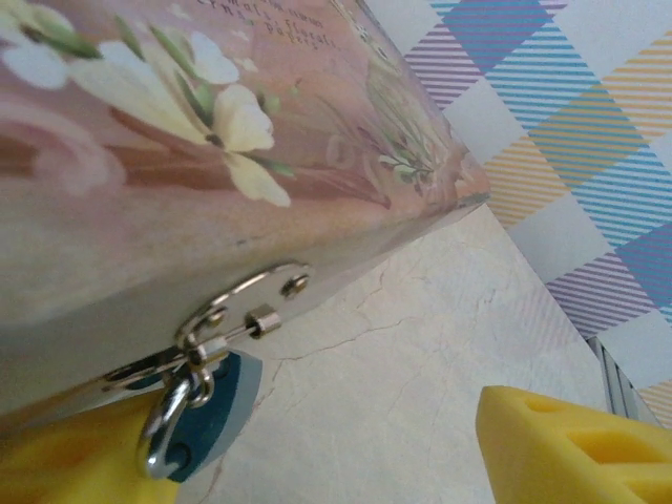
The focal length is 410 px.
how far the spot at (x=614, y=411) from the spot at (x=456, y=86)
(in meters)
0.408 m
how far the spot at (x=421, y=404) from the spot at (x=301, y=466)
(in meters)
0.081 m
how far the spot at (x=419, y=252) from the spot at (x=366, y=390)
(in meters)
0.131 m
